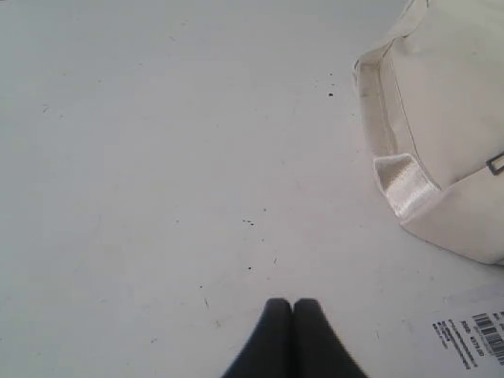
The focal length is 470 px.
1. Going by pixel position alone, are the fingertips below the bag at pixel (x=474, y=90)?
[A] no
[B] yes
B
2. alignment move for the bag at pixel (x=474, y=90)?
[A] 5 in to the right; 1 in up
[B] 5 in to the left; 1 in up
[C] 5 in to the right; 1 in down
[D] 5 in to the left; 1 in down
A
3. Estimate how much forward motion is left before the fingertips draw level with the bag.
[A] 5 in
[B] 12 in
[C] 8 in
C
